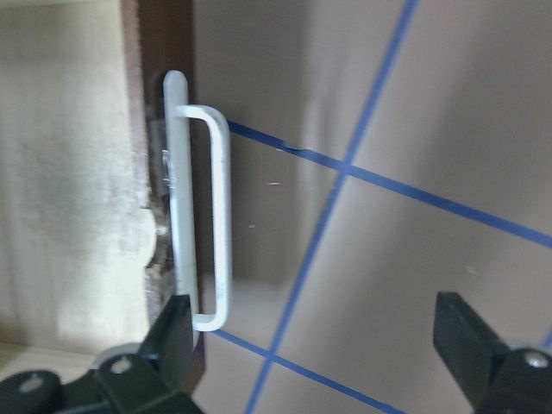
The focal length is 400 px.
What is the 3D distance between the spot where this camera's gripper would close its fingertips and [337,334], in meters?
0.29

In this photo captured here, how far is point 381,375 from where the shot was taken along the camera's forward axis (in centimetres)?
43.3

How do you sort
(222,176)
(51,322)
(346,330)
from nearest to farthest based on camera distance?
(222,176) → (51,322) → (346,330)

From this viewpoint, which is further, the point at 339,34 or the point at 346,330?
the point at 346,330

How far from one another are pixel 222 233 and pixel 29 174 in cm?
18.4

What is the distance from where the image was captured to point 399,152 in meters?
0.36

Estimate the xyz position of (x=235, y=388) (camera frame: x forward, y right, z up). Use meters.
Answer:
(0.493, -0.058, -0.224)

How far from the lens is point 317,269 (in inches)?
16.47

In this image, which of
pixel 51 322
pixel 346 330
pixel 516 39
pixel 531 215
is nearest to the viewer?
pixel 516 39

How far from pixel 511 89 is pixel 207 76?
26.9 cm

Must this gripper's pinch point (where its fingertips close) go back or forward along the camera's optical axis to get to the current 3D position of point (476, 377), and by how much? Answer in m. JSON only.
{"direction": "back", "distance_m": 0.047}

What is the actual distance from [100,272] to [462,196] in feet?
1.06

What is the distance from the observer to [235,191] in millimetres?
420

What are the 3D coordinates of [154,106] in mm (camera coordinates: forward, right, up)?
(236, -75, 58)

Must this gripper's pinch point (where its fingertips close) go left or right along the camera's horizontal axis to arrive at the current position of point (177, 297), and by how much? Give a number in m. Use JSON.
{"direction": "left", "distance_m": 0.047}

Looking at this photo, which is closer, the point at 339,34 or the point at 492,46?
the point at 492,46

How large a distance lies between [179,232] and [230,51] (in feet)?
0.65

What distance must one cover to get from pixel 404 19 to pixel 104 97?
24.6 cm

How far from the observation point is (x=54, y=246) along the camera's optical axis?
34.8cm

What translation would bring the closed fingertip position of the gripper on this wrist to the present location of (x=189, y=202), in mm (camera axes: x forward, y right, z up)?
(120, -76, 41)

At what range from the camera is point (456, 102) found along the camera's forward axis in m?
0.34

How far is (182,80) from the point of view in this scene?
258mm

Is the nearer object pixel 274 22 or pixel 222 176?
pixel 222 176

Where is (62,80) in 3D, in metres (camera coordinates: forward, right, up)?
(0.303, -0.166, 0.094)

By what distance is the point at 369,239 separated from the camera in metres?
0.39

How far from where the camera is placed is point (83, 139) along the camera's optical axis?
0.31 metres

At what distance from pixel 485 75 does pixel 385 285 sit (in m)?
0.21
